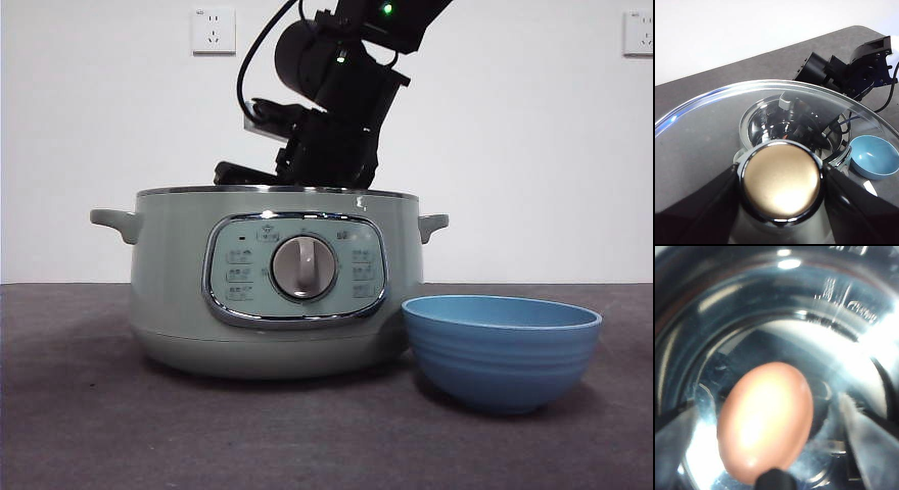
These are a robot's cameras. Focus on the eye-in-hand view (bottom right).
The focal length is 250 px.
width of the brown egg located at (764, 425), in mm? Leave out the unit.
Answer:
42
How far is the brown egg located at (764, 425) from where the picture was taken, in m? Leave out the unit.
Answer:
0.10
